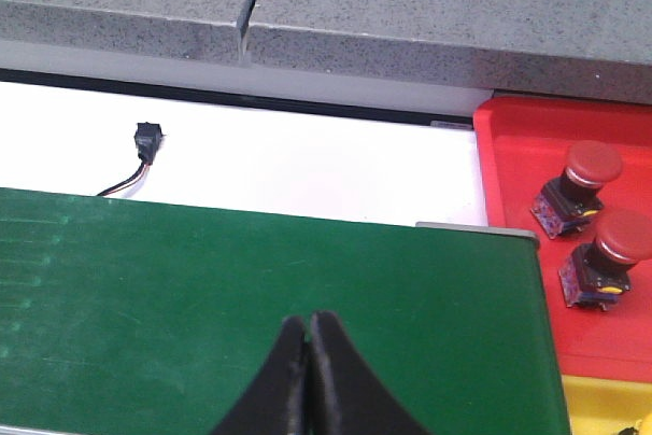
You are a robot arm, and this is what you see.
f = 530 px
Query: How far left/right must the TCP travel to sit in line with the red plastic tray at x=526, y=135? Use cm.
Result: right: 19.5 cm
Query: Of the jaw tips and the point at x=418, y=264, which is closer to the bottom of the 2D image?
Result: the jaw tips
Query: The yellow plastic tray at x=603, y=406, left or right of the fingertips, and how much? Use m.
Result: right: 0.180 m
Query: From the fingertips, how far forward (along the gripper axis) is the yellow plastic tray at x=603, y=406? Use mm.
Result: 170 mm
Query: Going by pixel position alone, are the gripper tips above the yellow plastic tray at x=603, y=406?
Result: yes
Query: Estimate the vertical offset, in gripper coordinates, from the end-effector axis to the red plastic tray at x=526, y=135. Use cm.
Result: down: 3.3 cm
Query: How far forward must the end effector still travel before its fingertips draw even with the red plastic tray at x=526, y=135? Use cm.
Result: 37.8 cm
